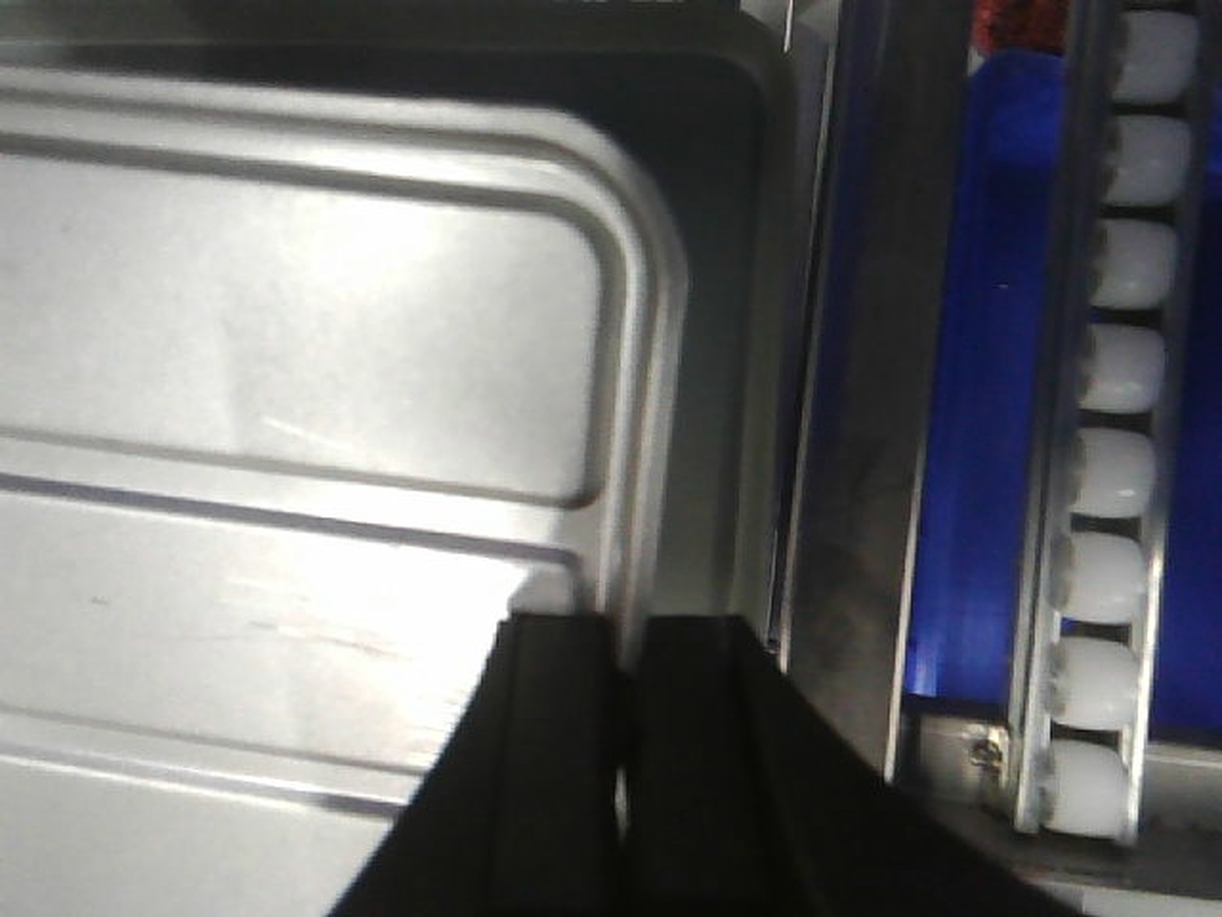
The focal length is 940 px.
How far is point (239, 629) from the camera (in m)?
0.135
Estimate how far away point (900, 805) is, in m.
0.075
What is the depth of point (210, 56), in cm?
34.9
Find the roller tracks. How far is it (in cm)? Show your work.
Pixel: (1117, 480)
Endpoints: (1037, 411), (1175, 425)
Size in the image = √((1175 - 1037)² + (425 - 411)²) = 139 px
Actual size ≈ 4.1 cm
Distance = focal length · actual size / size in the image = 940 · 4.1 / 139 = 27.7 cm
